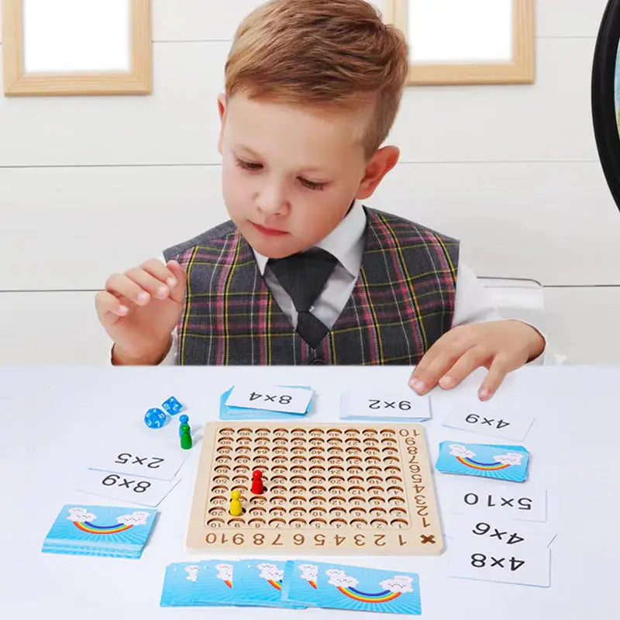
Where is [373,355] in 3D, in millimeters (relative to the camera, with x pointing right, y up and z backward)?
(82, -59, -1034)

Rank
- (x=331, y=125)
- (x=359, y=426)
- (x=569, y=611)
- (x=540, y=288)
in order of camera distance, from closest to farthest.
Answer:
(x=569, y=611), (x=359, y=426), (x=331, y=125), (x=540, y=288)

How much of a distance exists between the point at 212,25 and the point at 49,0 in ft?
0.83

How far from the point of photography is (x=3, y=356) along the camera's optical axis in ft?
4.53

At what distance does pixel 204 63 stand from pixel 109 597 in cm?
96

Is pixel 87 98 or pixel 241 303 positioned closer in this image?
pixel 241 303

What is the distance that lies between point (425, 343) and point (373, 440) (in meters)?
0.48

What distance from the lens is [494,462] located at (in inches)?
21.8

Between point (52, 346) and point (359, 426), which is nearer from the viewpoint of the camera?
point (359, 426)

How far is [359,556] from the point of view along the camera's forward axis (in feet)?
1.51

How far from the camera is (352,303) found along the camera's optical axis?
3.36ft

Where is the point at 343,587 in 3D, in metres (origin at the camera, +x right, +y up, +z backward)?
(0.02, -0.15, -0.43)

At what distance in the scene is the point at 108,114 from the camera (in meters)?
1.24

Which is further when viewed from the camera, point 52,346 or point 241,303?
point 52,346

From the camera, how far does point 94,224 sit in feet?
4.25

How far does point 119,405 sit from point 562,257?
87 cm

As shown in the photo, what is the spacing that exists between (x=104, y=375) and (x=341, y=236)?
0.42 meters

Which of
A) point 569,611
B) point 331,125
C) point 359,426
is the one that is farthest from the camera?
point 331,125

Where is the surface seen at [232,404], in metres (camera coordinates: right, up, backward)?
(-0.06, -0.08, -0.65)

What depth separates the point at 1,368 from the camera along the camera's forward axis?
75 centimetres

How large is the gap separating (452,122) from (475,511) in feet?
2.79

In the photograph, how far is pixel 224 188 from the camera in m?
1.00

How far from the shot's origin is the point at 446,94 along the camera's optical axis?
1216 mm
